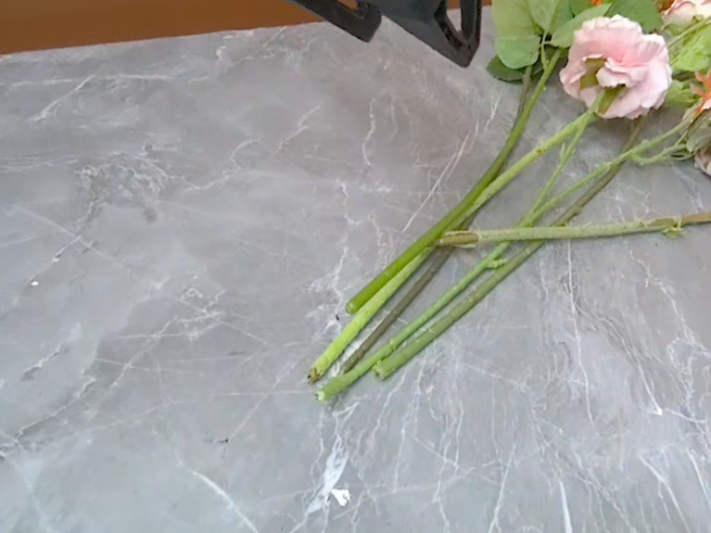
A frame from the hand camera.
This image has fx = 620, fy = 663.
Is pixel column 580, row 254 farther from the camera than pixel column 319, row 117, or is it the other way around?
Pixel column 319, row 117.
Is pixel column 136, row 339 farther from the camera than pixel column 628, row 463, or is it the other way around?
Pixel column 136, row 339.
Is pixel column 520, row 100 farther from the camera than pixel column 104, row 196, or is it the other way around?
Pixel column 520, row 100.
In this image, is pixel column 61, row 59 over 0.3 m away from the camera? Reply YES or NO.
YES.
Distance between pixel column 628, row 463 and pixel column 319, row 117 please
0.303 m.
